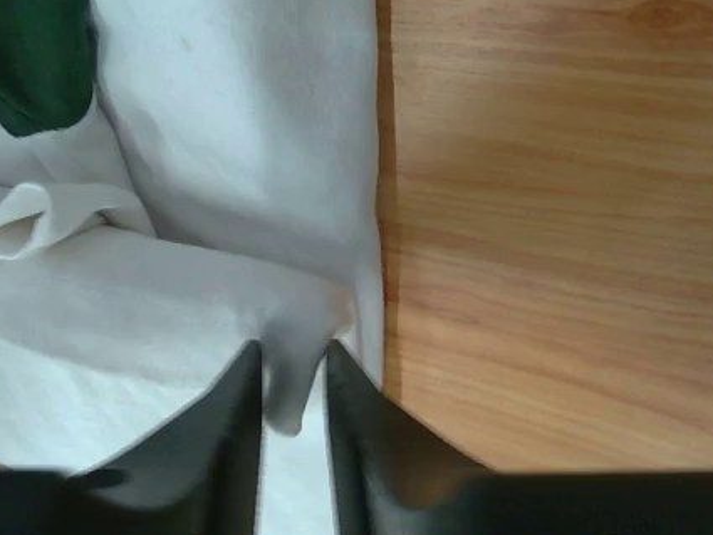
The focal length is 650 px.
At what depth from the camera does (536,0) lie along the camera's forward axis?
121mm

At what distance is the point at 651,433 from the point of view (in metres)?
0.163

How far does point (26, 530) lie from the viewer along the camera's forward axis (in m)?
0.030

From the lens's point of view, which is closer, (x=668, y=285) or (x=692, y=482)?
(x=692, y=482)

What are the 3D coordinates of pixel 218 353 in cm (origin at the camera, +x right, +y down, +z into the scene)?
(-3.4, 2.1, 15.7)

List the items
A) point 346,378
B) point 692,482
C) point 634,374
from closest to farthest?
point 692,482, point 346,378, point 634,374

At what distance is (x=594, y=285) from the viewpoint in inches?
5.82

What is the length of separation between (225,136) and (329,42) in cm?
3.3

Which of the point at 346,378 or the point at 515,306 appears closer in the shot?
the point at 346,378

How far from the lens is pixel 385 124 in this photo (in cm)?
14.8

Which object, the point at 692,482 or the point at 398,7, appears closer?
the point at 692,482

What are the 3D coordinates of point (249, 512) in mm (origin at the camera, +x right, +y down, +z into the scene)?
(-16, 37, 98)

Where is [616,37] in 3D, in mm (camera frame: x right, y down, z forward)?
(46, -41, 119)

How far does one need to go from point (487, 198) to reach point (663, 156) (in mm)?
36

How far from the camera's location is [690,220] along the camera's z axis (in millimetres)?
131

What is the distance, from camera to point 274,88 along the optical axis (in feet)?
0.447

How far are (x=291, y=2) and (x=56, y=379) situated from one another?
0.155 meters

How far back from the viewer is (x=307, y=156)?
146 millimetres

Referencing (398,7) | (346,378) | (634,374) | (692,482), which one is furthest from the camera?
(634,374)

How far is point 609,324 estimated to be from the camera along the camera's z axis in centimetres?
15.1

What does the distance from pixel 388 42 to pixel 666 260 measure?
73mm

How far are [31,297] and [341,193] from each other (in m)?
0.094

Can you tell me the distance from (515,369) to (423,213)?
0.158ft
